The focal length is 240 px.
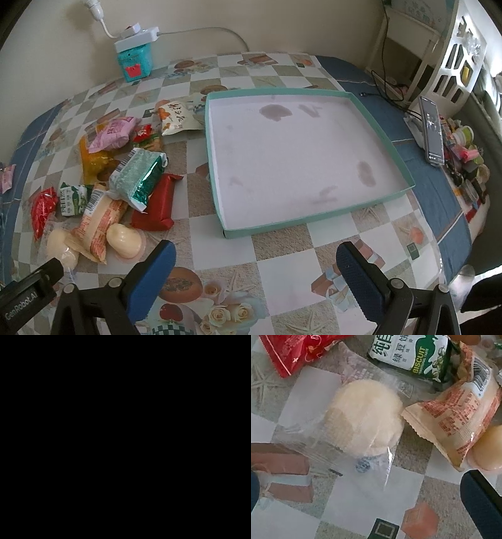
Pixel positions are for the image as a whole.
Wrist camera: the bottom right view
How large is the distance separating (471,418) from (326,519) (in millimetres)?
134

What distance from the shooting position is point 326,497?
0.607ft

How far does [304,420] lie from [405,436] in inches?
3.43

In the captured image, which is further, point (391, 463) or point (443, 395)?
point (391, 463)

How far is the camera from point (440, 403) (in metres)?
0.165

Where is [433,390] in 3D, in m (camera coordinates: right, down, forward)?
(0.051, -0.041, 0.207)

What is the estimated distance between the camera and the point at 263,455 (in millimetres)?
191

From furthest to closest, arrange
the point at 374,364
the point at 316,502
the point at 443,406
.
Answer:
1. the point at 374,364
2. the point at 316,502
3. the point at 443,406

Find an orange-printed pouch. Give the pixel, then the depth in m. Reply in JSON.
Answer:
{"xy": [460, 416], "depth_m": 0.159}

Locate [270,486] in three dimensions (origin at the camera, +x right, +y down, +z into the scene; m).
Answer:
(-0.088, 0.044, 0.185)

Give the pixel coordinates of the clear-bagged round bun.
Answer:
[364,422]

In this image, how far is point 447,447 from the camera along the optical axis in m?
0.169

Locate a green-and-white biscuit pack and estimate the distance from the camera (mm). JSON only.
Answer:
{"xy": [407, 350], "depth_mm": 186}

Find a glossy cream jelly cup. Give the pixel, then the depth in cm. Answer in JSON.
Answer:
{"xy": [497, 447], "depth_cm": 16.6}

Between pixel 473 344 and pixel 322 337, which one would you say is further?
pixel 473 344

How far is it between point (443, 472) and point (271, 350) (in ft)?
0.600

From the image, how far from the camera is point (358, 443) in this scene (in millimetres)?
160

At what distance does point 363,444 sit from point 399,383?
77mm

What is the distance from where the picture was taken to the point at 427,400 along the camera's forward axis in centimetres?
20.5

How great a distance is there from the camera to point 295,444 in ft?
0.637

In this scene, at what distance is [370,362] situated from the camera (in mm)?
204
